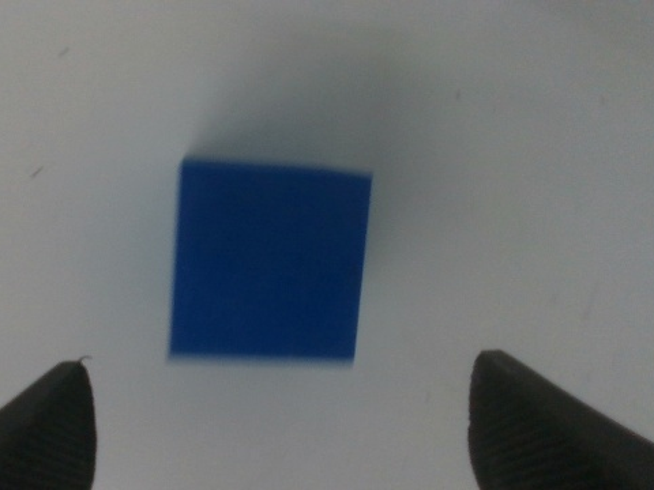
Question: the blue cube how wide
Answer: 4.9 cm

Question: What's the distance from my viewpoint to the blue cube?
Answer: 15.9 cm

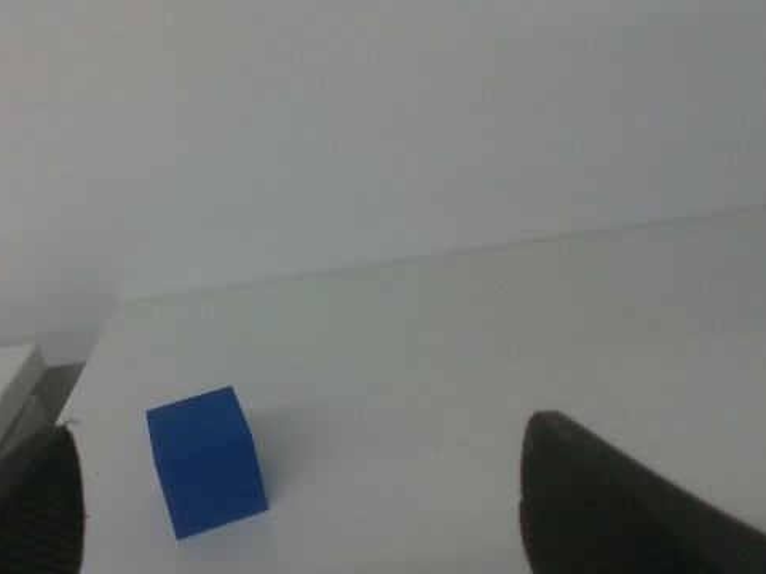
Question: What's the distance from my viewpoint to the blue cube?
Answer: 35.8 cm

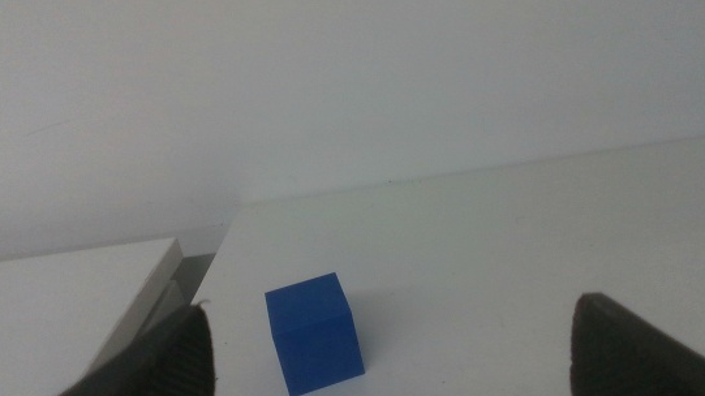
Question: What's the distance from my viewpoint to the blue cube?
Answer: 35.9 cm

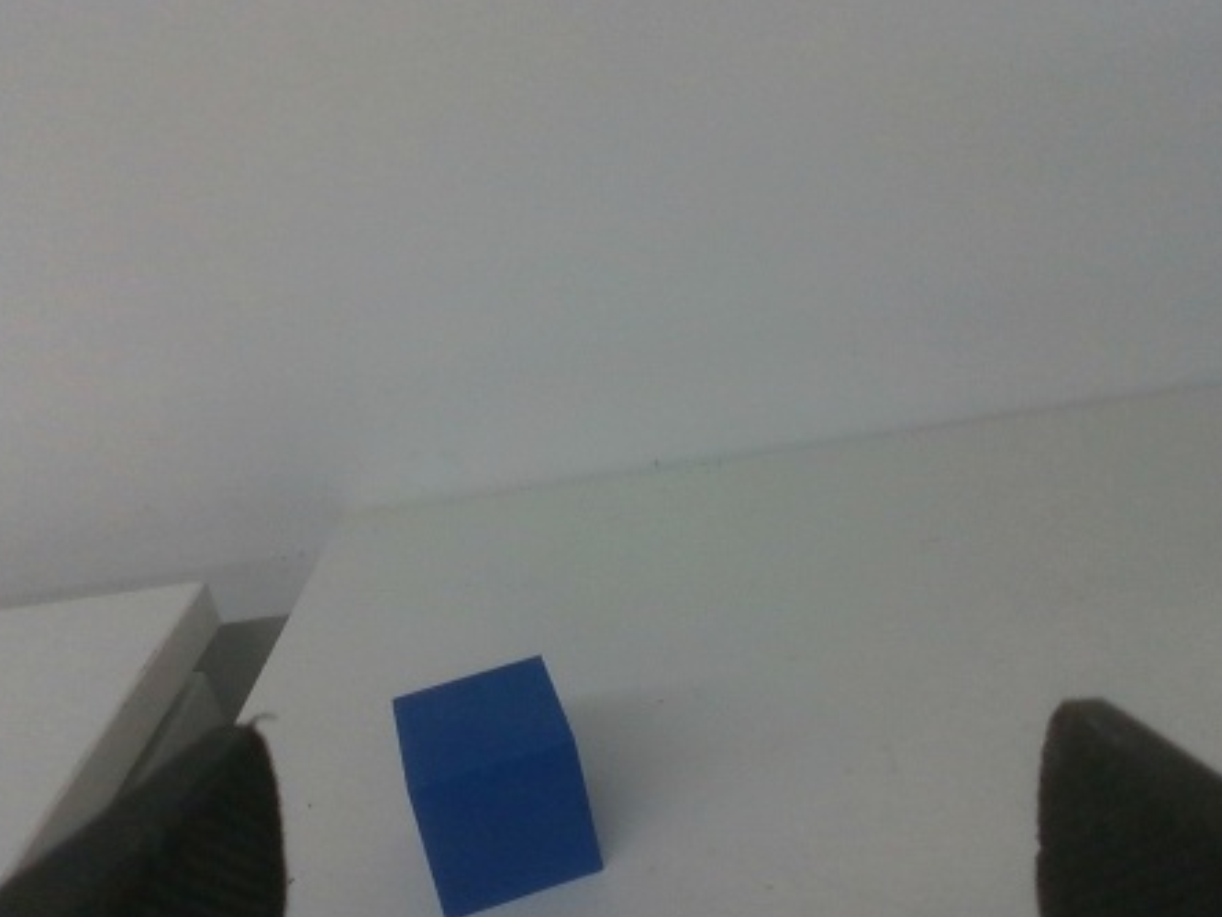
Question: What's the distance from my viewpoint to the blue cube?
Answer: 35.9 cm

